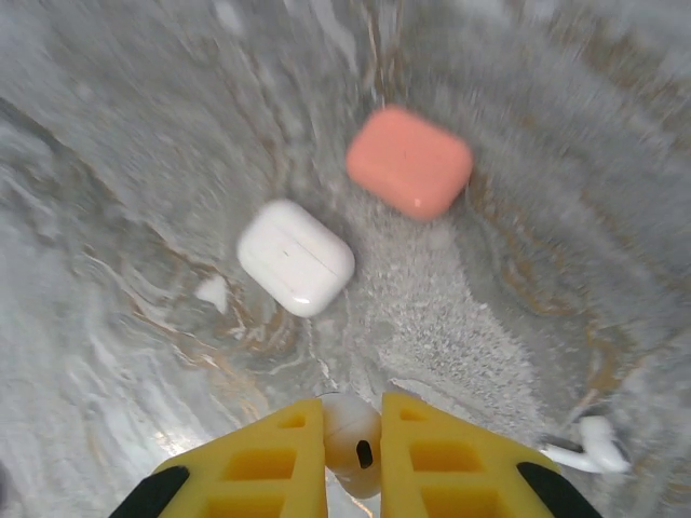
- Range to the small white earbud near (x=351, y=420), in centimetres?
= 8.2
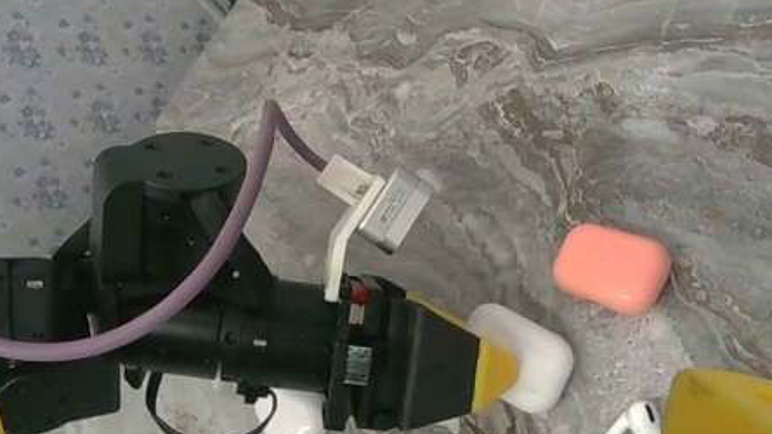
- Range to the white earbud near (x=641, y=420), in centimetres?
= 32.5
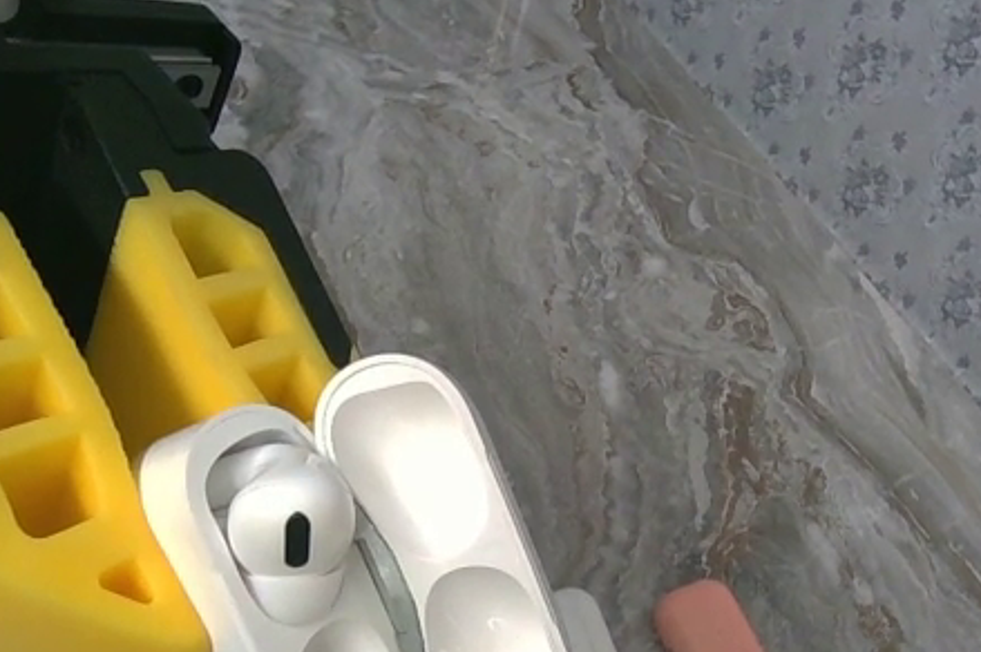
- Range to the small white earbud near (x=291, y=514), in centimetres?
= 9.7
